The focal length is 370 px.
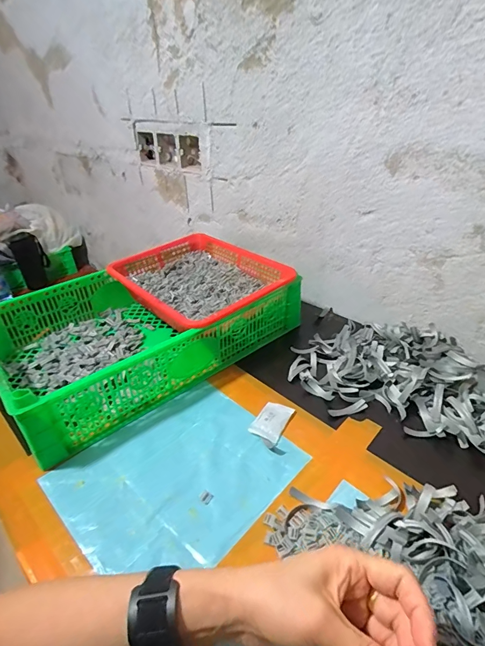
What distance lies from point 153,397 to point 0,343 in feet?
0.94

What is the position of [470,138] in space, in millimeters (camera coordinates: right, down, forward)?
(290, -235, 472)

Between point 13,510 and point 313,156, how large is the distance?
652 millimetres

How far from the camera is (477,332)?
566 mm

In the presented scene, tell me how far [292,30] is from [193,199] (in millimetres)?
415

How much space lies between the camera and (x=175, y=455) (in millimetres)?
453

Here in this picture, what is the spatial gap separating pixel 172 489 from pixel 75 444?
0.14 meters

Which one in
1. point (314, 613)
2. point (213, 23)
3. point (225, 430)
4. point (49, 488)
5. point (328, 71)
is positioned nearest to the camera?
point (314, 613)

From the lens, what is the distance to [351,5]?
50.5 cm

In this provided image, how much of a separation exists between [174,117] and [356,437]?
75.1 centimetres

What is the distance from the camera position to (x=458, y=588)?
313 mm

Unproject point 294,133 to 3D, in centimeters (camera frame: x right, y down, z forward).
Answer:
(9.0, -32.9, 64.5)

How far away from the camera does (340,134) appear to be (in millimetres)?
586

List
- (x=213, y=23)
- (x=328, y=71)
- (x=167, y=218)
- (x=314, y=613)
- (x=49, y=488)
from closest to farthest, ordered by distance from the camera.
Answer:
(x=314, y=613)
(x=49, y=488)
(x=328, y=71)
(x=213, y=23)
(x=167, y=218)

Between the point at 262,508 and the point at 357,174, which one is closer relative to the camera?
the point at 262,508

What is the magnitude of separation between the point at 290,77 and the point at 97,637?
0.73m

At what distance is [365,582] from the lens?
0.26 meters

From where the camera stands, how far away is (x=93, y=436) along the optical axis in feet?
1.58

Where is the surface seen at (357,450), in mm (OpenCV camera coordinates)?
(142, 157, 456)

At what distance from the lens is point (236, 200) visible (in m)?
0.81

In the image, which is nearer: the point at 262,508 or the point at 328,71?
the point at 262,508

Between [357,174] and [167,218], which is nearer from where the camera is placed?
[357,174]

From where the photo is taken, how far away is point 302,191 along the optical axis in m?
0.68
